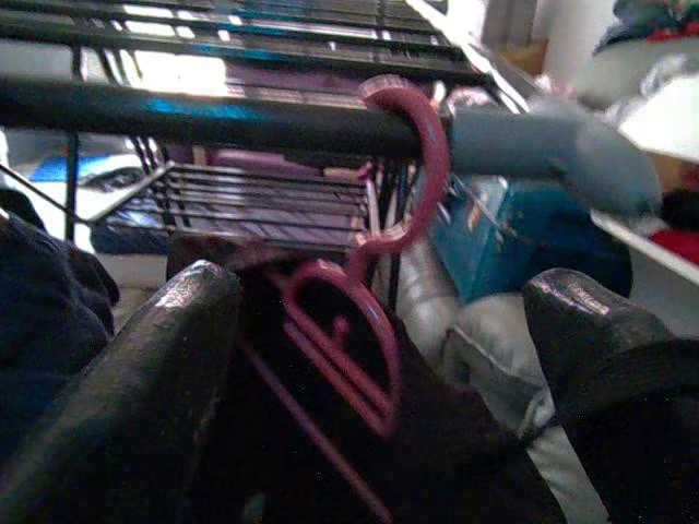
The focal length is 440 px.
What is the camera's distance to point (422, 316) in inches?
30.91

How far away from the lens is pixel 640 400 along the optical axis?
0.064m

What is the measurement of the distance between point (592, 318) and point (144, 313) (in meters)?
0.077

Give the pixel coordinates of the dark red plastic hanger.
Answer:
[434,164]

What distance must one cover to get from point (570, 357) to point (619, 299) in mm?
13

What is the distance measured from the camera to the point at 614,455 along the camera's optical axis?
6.9cm

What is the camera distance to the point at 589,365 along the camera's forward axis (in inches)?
2.92

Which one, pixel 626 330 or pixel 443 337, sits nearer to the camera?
pixel 626 330

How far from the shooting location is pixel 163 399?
0.062 meters

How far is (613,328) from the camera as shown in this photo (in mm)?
71

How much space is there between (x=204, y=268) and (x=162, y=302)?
18 mm

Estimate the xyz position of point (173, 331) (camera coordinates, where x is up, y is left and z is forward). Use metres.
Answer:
(-0.012, 0.027, 0.069)

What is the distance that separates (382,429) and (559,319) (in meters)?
0.110

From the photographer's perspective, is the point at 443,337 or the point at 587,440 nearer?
the point at 587,440

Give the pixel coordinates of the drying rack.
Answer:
(198,114)

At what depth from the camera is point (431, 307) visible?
780 mm

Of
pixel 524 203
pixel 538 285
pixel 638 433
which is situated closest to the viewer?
pixel 638 433

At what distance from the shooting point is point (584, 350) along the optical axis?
0.076m

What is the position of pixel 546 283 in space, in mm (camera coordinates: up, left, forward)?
(-5, -41, 92)
